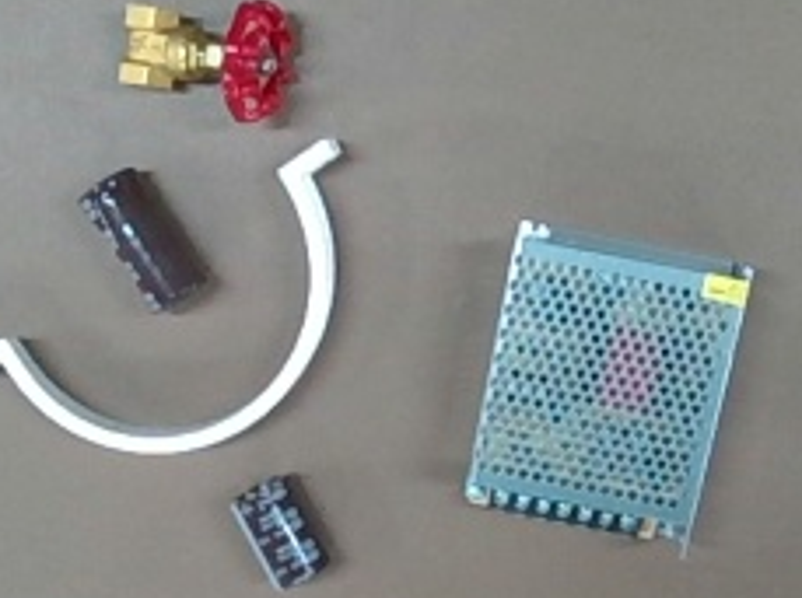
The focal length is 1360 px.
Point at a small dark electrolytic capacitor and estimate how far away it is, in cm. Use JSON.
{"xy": [127, 211], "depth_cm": 59.6}
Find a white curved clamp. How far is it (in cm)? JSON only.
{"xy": [12, 358], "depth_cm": 61.4}
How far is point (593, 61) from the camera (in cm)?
59.1
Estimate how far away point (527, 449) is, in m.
0.594
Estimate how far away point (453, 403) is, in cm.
62.6
